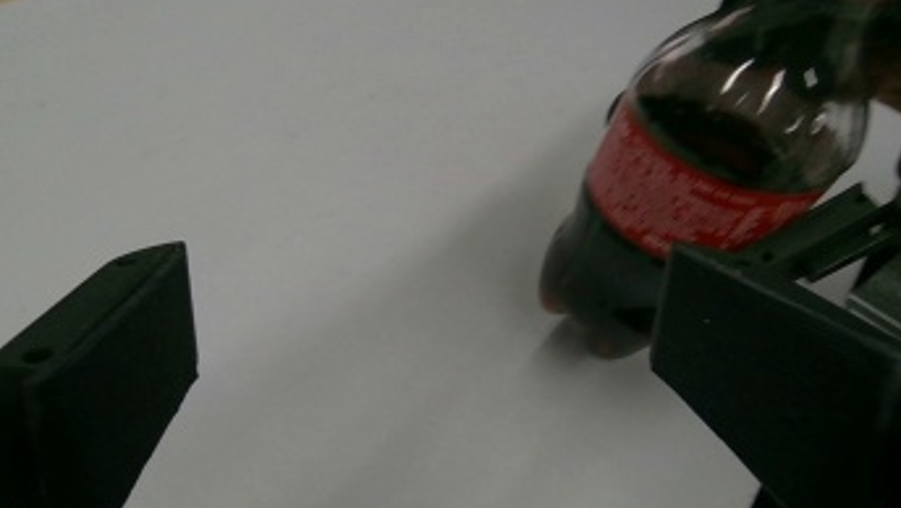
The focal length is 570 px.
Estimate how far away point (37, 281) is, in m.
0.246
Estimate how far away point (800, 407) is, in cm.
7.2
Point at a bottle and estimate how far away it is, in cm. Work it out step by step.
Location: (737, 129)
Edge pixels: (659, 47), (813, 201)
Span in the image = √((813 − 659)² + (201 − 47)²) = 218 px
Real span ≈ 5.9 cm
Depth = focal length × real span ÷ span in the image = 570 × 5.9 ÷ 218 = 15.4 cm
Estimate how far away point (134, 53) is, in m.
0.347
